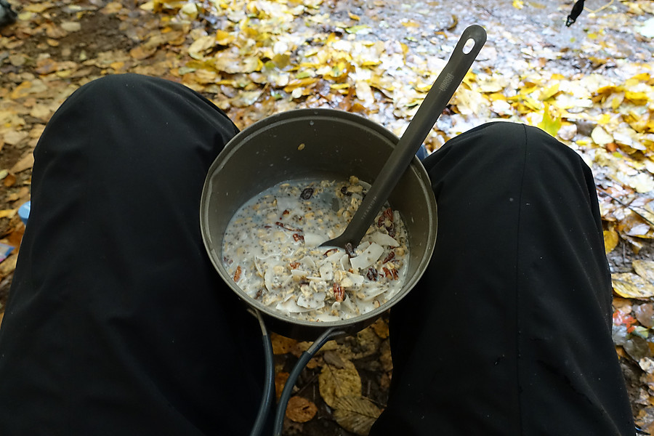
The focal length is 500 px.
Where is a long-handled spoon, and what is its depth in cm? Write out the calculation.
Position in the image: (412, 136)
Edge pixels: (342, 247), (479, 27)
Size in the image = sqrt((479 - 342)**2 + (247 - 27)**2) = 259 px
Real size ~ 13.5 cm
Distance = focal length * real size / size in the image = 500 * 13.5 / 259 = 26.1 cm
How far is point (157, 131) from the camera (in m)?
0.262
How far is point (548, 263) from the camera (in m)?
0.239
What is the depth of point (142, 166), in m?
0.250
